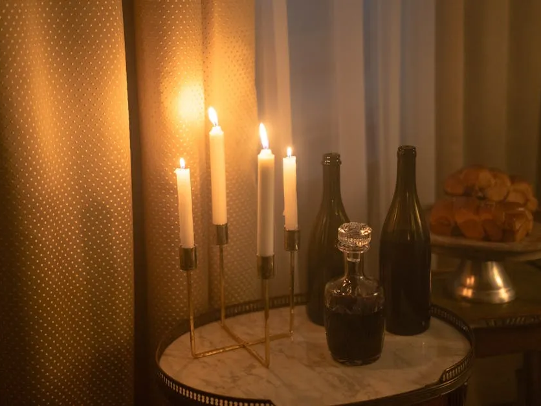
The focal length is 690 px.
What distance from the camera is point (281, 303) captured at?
123 centimetres

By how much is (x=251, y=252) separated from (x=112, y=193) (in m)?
0.28

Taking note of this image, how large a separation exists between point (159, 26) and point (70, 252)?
0.38m

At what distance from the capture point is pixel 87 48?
3.39 feet

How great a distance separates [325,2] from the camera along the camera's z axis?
51.7 inches

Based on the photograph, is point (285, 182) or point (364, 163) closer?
point (285, 182)

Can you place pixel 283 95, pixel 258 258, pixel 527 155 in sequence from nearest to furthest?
pixel 258 258 < pixel 283 95 < pixel 527 155

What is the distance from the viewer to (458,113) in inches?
55.8

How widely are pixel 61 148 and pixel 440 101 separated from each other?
0.78 metres

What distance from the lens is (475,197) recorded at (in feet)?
4.18

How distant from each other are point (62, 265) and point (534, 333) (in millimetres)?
811

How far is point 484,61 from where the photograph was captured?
144 centimetres

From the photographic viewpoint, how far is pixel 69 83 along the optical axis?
104 centimetres

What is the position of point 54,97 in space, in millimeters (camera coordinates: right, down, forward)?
(-324, -158, 1035)

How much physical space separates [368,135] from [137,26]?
535 millimetres

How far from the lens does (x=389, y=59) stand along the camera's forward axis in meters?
1.34

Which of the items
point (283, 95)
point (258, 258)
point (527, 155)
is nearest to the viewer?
point (258, 258)

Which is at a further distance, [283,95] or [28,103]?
[283,95]

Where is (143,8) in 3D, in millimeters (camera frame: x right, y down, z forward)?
(-198, -304, 1077)

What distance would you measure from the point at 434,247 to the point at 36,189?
2.19ft

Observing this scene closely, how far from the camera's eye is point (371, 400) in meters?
0.91

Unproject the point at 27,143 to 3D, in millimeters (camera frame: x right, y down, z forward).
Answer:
(-353, -87, 1005)

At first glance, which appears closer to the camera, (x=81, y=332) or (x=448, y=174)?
(x=81, y=332)
